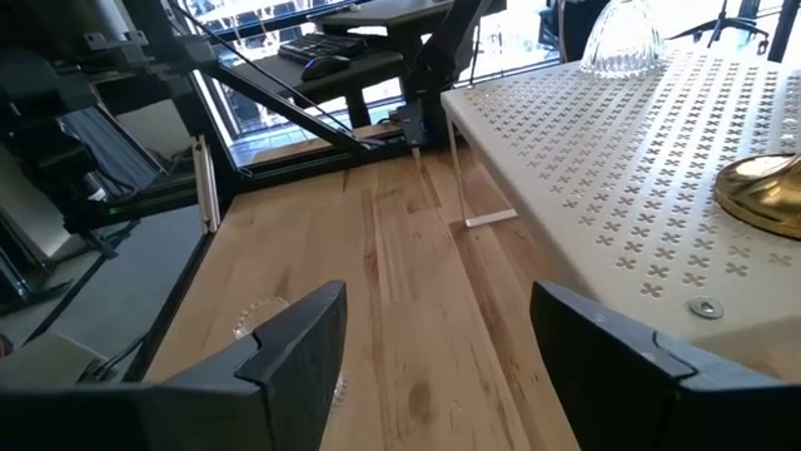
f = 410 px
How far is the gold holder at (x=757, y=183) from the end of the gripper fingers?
155 mm
